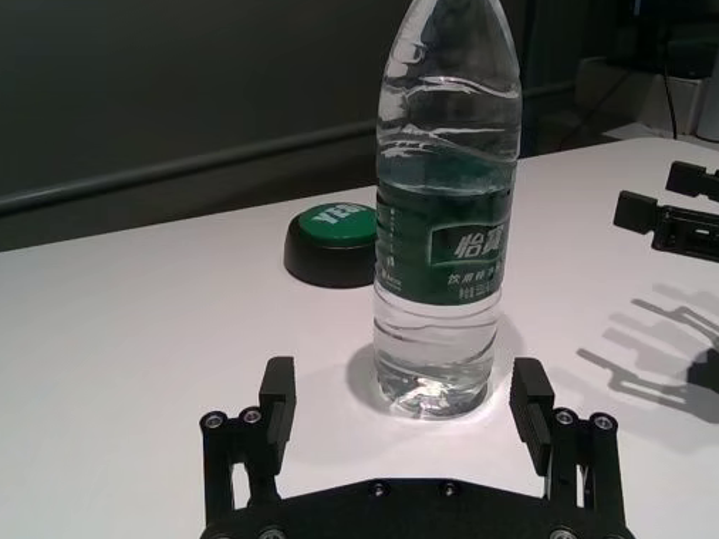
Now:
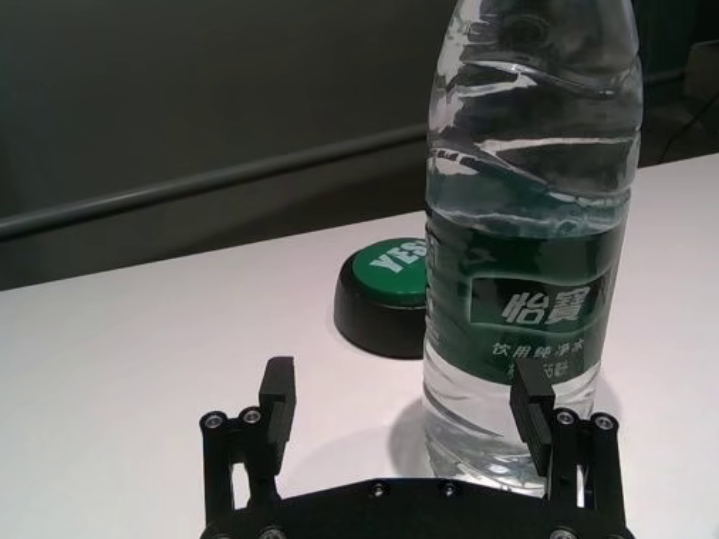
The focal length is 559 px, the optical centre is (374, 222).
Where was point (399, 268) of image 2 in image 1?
[335, 220]
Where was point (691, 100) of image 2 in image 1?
[580, 108]
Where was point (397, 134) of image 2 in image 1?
[326, 133]
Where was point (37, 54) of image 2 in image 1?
out of view
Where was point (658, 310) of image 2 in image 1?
[529, 253]
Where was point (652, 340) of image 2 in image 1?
[523, 272]
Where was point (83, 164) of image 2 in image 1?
[26, 158]
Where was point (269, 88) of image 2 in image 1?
[206, 91]
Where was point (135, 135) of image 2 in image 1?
[78, 132]
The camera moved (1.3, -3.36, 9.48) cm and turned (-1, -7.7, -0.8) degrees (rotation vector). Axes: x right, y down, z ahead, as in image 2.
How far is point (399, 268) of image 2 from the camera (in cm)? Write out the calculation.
Match in image 1: (335, 220)
Lens distortion: small
Corrected for the turn = (335, 220) rotated by (1, 7.7, 0.8) degrees = (410, 210)
Shift in y = 210 − 268 = -58 px
Pixels from centre = 210 − 222 = -12 px
Depth = (focal length × move down − pixels from centre × move ahead) / shift = (559 × (-3.36) − (-12) × 9.48) / (-58) = (-1878.24 − (-113.76)) / (-58) = -1764.48 / (-58) = 30.4 cm
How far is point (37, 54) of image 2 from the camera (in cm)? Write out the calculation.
Match in image 1: out of view, so can't triangulate
Depth ≈ 70.9 cm
